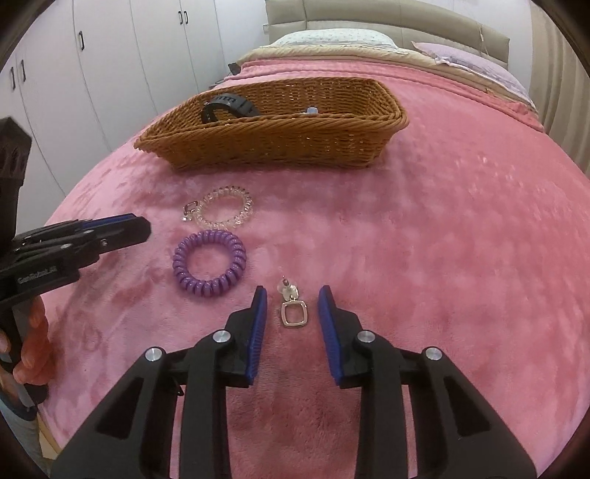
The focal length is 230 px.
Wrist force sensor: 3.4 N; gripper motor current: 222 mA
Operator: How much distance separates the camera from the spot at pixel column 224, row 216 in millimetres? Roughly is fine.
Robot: About 177 mm.
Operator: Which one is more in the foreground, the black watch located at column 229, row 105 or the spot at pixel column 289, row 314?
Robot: The spot at pixel column 289, row 314.
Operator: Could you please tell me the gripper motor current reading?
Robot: 222 mA
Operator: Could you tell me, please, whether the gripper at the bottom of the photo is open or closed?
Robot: The gripper is open, with a gap between its two fingertips.
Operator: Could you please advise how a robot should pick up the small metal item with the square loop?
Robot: Grip it gently by its sides with the fingertips, since it is small and looks delicate.
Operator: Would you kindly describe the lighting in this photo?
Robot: The scene is lit by soft, fairly even light, and the objects are easy to see.
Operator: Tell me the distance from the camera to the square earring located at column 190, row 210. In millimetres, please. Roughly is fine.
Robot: About 188 mm.
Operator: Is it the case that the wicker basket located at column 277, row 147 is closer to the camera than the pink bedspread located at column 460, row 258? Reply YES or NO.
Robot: NO.
